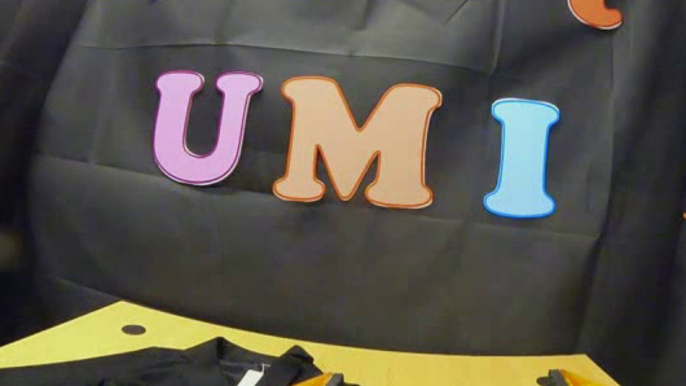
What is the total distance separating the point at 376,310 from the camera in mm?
903

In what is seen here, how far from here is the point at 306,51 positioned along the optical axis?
978 millimetres

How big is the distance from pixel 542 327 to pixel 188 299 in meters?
0.843

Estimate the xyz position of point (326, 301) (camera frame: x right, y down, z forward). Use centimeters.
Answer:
(-4.2, 26.7, 92.0)

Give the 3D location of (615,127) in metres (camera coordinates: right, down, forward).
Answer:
(0.624, -0.189, 0.840)

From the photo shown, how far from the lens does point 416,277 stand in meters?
0.895

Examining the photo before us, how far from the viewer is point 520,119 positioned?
0.894 metres

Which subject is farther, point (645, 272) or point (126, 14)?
point (126, 14)

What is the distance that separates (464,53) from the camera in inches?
36.24

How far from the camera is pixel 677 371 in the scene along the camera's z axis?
2.486 feet

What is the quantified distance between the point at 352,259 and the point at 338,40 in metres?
0.580

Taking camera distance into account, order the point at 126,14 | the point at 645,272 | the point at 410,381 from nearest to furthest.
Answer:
the point at 410,381
the point at 645,272
the point at 126,14

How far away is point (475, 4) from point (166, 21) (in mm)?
829

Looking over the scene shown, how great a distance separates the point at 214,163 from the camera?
97.7cm

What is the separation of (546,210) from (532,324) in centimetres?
30.0

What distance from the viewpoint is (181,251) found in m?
0.969

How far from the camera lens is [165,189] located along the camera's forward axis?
98.3cm

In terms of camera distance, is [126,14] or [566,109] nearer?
[566,109]

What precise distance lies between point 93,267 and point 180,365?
579 mm

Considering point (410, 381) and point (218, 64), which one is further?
point (218, 64)

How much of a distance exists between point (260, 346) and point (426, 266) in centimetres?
40.4

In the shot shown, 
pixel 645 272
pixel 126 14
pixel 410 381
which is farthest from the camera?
pixel 126 14

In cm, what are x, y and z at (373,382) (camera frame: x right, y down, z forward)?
(3.8, 36.0, 65.6)
